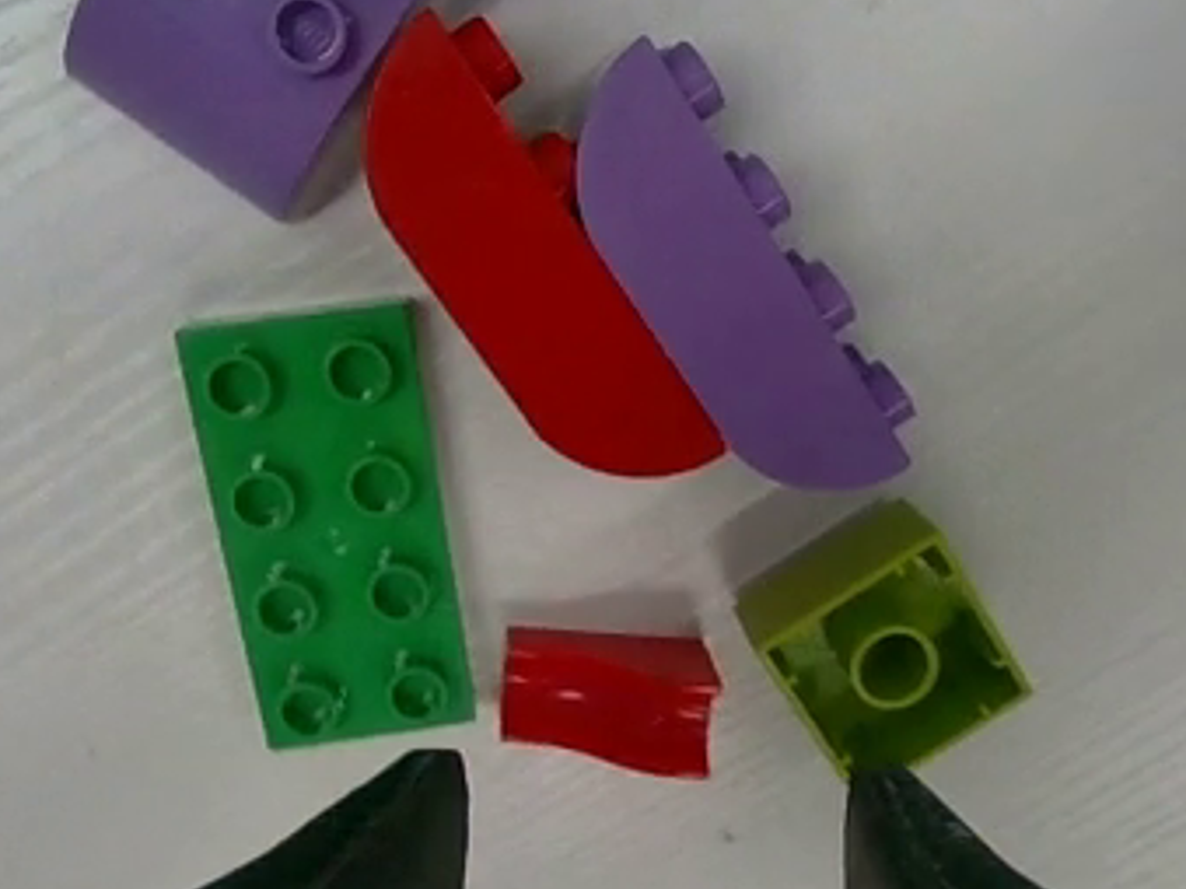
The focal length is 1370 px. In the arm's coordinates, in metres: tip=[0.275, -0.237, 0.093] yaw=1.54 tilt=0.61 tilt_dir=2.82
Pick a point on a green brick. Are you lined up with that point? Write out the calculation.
Green brick: at (309, 414)
Spot straight below the gripper: (575, 613)
Error right in the picture ≈ -0.037 m
Error up in the picture ≈ 0.034 m
Picture right, in the arm's axes = (cos(yaw), sin(yaw)) = (cos(1.54), sin(1.54)) = (0.031, 1.000)
Picture up, in the arm's axes = (-sin(yaw), cos(yaw)) = (-1.000, 0.031)
Move = error right · picture right + error up · picture up = -0.037 · (0.031, 1.000) + 0.034 · (-1.000, 0.031) = (-0.035, -0.036) m
Goal = tip + move = (0.275, -0.237) + (-0.035, -0.036) = (0.240, -0.273) m
Distance to move = √((-0.035)² + (-0.036)²) = 0.050 m
Lined up (within 0.02 m)? 0.050 ≥ 0.02, so no
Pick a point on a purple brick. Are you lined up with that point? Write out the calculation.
Purple brick: at (683, 215)
Spot straight below the gripper: (575, 613)
Error right in the picture ≈ 0.011 m
Error up in the picture ≈ 0.059 m
Picture right, in the arm's axes = (cos(yaw), sin(yaw)) = (cos(1.54), sin(1.54)) = (0.031, 1.000)
Picture up, in the arm's axes = (-sin(yaw), cos(yaw)) = (-1.000, 0.031)
Move = error right · picture right + error up · picture up = 0.011 · (0.031, 1.000) + 0.059 · (-1.000, 0.031) = (-0.059, 0.013) m
Goal = tip + move = (0.275, -0.237) + (-0.059, 0.013) = (0.216, -0.224) m
Distance to move = √((-0.059)² + 0.013²) = 0.060 m
Lined up (within 0.02 m)? 0.060 ≥ 0.02, so no
